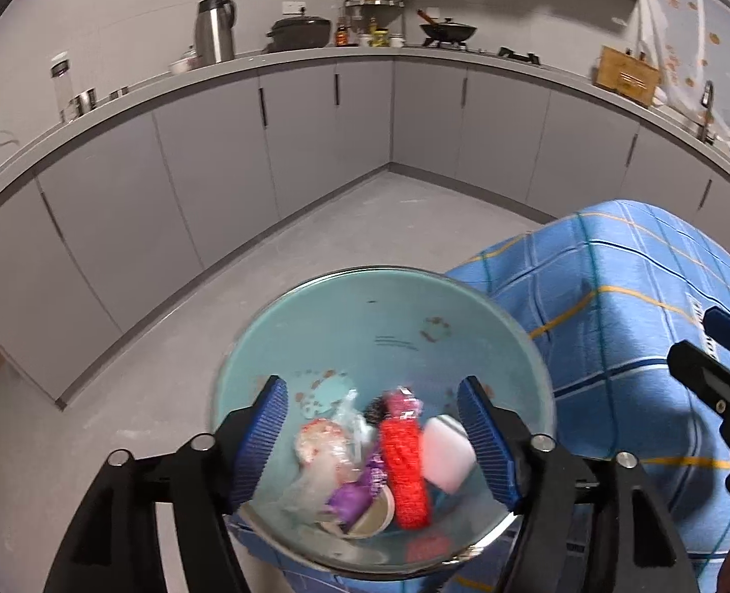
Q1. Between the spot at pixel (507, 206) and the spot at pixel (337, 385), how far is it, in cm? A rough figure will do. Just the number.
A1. 151

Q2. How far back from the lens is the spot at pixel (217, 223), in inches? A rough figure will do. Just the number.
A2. 41

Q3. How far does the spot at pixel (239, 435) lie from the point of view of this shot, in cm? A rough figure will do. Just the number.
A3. 8

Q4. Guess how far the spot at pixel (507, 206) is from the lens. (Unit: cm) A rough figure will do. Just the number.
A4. 149

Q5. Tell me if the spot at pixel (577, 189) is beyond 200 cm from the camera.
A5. No.

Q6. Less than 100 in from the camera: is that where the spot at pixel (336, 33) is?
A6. Yes.

